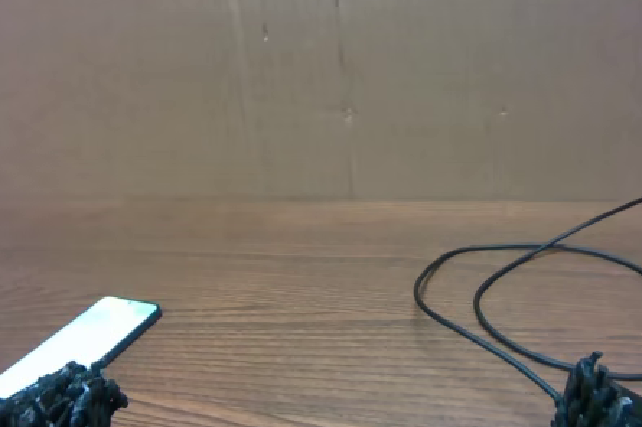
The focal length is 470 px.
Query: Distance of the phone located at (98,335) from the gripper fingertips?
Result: 39.0 centimetres
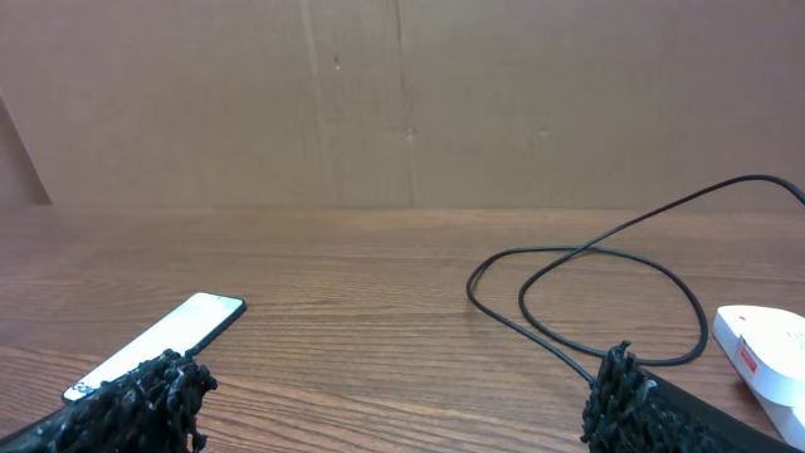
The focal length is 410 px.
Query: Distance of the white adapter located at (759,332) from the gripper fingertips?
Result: 33.1 centimetres
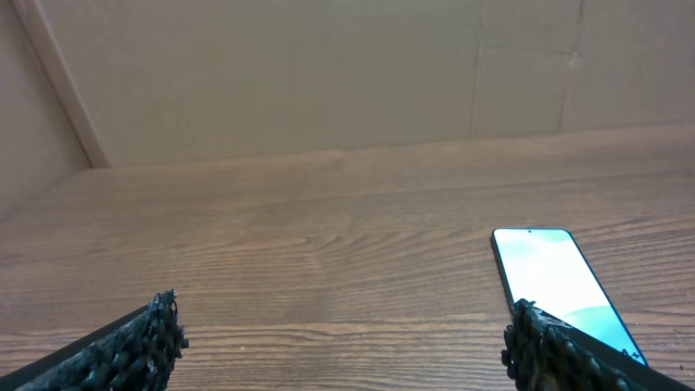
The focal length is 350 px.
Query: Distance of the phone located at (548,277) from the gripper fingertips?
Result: 27.3 centimetres
